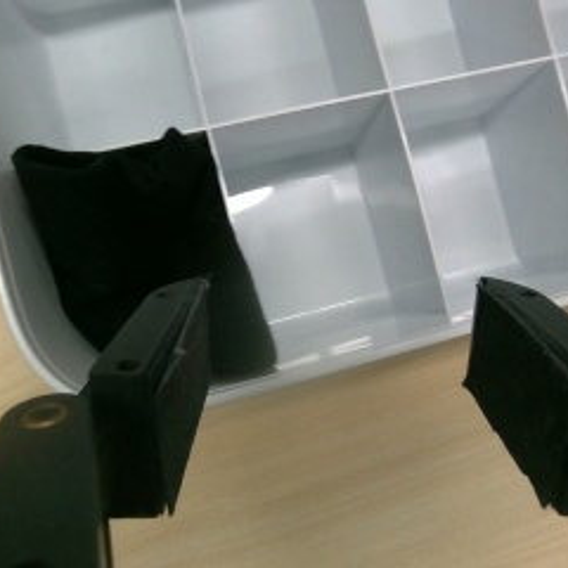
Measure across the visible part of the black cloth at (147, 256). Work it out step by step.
True span ≈ 5.8 cm
Edges: (59, 286), (232, 229)
Span in the image = √((232 − 59)² + (286 − 229)²) = 182 px
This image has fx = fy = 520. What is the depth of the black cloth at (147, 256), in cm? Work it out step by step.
Depth = focal length × true span / span in the image = 520 × 5.8 / 182 = 16.6 cm
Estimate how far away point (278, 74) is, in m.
0.224
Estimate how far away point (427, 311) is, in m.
0.186
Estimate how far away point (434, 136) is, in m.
0.231
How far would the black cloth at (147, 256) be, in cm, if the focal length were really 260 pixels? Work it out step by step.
Depth = focal length × true span / span in the image = 260 × 5.8 / 182 = 8.3 cm
